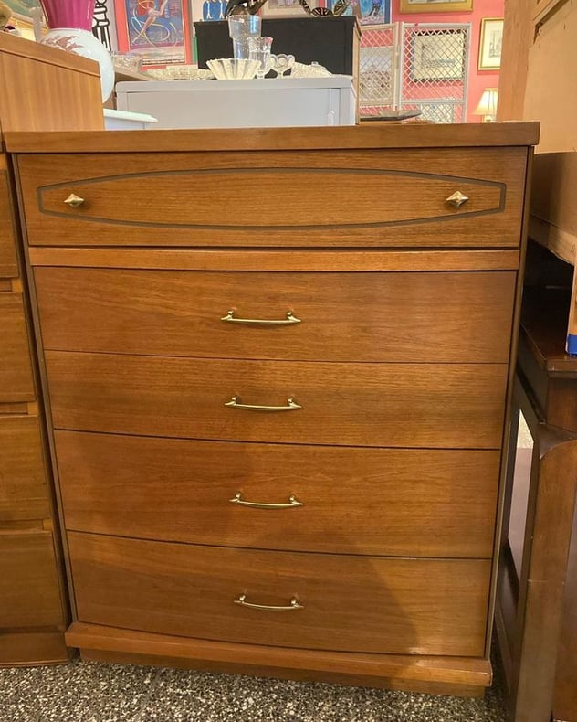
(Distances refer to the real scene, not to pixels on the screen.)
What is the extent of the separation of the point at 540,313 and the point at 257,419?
477 millimetres

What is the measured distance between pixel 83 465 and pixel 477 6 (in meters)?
4.52

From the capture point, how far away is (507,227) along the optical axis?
0.83 meters

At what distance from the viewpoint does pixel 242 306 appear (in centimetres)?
91

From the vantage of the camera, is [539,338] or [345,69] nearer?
[539,338]

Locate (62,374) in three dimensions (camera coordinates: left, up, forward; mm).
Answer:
(352, -21, 993)

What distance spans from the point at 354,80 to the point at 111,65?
0.70 meters

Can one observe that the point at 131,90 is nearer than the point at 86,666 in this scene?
No

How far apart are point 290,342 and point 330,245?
0.15 m

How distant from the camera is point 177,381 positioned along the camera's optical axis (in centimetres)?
96

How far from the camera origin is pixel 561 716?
0.93 meters

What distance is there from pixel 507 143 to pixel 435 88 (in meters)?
4.08

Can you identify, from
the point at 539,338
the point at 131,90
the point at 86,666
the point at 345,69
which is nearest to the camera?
the point at 539,338

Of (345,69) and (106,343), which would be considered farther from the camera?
(345,69)

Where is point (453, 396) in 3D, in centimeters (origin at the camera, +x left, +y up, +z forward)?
(-23, -5, 90)

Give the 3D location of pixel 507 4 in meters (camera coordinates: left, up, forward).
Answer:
(-0.57, 0.92, 1.65)

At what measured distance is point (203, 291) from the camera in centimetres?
91

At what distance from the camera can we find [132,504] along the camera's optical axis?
103cm

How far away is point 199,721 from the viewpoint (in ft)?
3.36

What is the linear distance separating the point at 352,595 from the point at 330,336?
0.42m

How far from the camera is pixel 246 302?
2.98ft

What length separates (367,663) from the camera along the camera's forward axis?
103cm

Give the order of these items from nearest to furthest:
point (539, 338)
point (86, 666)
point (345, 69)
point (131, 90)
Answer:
point (539, 338)
point (86, 666)
point (131, 90)
point (345, 69)
